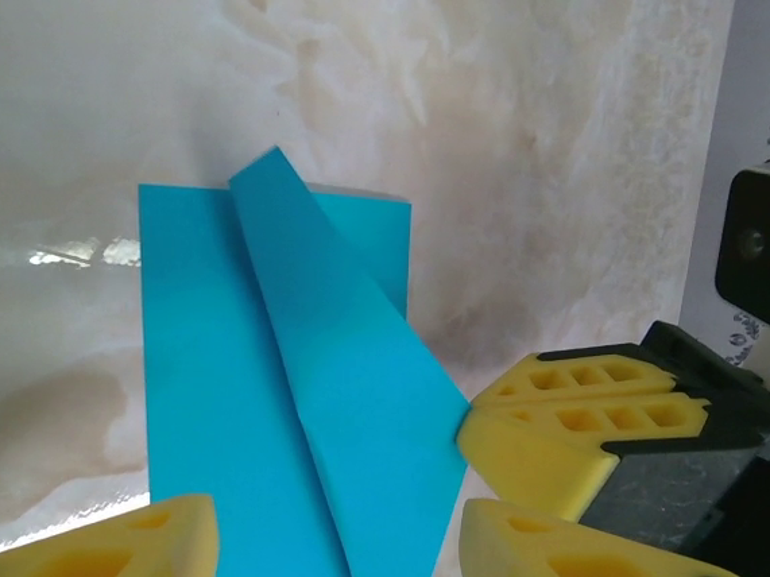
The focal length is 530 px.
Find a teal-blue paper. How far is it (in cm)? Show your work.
Position in the image: (380, 410)
Edges: (297, 411), (439, 365)
Apparent size = sqrt((439 - 297)^2 + (411 - 365)^2) = 149 px
Actual size ≈ 3.9 cm
Depth = focal length * actual size / apparent size = 530 * 3.9 / 149 = 13.9 cm
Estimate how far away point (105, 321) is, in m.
0.107
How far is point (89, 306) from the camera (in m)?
0.104
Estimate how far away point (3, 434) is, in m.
0.097
